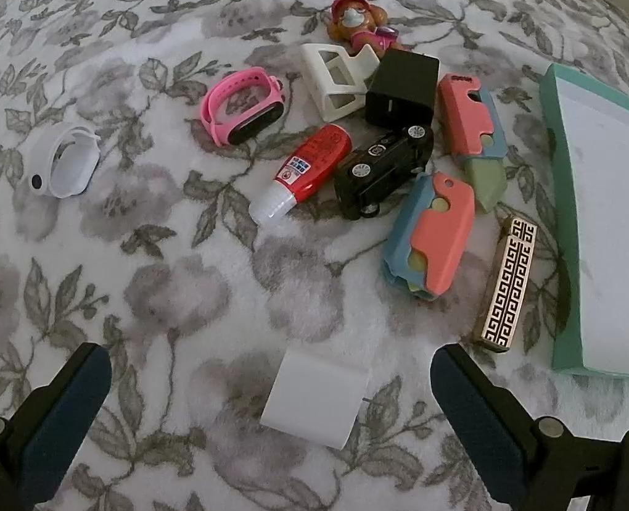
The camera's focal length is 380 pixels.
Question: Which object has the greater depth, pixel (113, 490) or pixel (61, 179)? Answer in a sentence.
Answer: Ranking pixel (113, 490) and pixel (61, 179) by depth, the farther comes out as pixel (61, 179).

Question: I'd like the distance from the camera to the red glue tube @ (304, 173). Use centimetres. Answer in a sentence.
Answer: From the lens, the red glue tube @ (304, 173) is about 21.1 cm away.

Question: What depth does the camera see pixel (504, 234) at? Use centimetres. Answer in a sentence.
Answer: Pixel (504, 234) lies at roughly 21.3 cm from the camera.

